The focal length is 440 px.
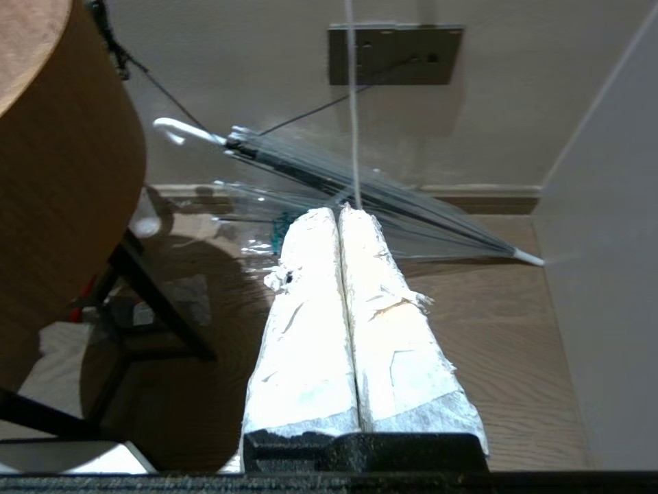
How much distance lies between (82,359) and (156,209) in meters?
0.327

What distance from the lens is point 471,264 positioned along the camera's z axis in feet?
2.763

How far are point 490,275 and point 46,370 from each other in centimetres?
82.2

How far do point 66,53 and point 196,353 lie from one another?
1.748 feet

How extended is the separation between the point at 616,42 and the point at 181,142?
2.145ft

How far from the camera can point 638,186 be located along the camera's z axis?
58.0 cm

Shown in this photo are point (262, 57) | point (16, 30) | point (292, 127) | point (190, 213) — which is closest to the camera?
point (16, 30)

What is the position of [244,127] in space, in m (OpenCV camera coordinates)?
(-0.141, -0.197, 0.729)

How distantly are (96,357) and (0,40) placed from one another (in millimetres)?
621

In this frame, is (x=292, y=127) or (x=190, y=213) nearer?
(x=292, y=127)

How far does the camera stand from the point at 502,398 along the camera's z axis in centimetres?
71.6

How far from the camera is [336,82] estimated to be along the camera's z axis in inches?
25.65

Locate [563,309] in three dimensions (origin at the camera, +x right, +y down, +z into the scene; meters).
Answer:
(0.389, 0.105, 0.763)

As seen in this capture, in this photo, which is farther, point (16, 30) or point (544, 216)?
point (544, 216)

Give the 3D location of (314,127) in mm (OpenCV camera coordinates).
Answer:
(-24, -196, 727)

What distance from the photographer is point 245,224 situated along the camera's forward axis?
0.889m

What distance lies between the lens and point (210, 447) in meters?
0.696

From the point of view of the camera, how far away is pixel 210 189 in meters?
0.884

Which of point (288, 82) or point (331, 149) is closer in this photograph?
point (288, 82)

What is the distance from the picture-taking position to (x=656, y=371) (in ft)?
1.754

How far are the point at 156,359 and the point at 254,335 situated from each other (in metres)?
0.178

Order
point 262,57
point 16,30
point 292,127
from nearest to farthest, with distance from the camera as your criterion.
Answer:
point 16,30 < point 262,57 < point 292,127

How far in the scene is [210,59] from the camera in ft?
2.028
